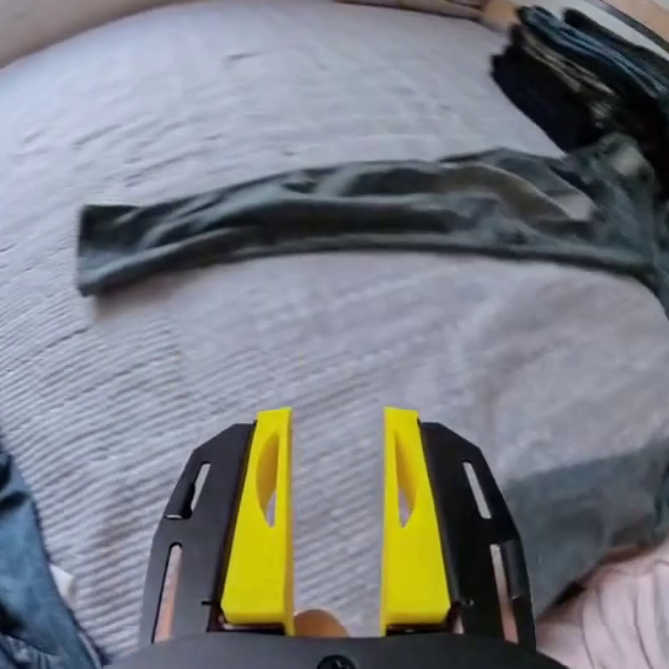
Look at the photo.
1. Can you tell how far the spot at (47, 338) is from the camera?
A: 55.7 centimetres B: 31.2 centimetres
B
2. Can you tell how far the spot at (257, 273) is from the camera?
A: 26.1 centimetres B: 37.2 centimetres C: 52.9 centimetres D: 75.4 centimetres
B
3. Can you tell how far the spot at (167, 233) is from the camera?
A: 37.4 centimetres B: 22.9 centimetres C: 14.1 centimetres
A
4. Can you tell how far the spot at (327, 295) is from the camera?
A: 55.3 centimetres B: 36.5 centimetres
B
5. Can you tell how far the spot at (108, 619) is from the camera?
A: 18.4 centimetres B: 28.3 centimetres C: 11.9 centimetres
A
